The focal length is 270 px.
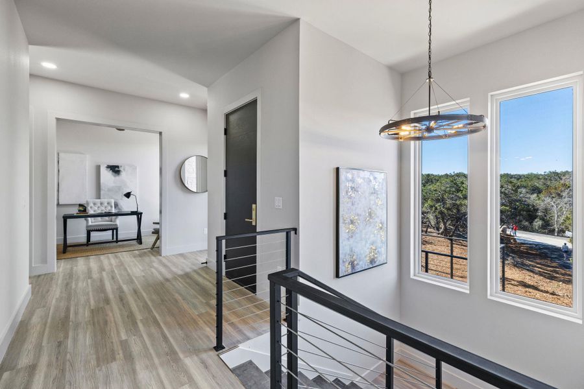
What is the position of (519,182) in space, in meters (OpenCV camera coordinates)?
(2.36, -0.12, 2.83)

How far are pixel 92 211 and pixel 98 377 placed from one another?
17.5 feet

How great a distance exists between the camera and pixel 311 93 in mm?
2631

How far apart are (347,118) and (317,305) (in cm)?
198

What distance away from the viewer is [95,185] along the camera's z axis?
20.8 feet

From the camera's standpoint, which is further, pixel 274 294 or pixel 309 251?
pixel 309 251

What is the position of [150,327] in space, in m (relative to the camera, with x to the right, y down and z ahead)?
(-1.25, 1.18, 2.41)

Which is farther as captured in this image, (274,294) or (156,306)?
(156,306)

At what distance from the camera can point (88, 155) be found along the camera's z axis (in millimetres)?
6207

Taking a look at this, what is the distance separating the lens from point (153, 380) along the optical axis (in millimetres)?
1776

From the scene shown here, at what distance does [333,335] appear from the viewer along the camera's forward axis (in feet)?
9.43

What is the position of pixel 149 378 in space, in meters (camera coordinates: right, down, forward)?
(-0.93, 1.21, 1.79)

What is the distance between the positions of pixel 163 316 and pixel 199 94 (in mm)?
3442

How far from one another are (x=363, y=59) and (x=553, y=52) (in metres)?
1.74

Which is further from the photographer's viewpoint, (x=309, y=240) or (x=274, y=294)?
(x=309, y=240)

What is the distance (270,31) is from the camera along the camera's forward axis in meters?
2.76

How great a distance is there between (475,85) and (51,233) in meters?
5.84

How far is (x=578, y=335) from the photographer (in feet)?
7.92

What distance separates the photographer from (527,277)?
9.14 feet

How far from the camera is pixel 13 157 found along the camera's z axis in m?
2.39

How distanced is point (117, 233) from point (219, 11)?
17.3 ft
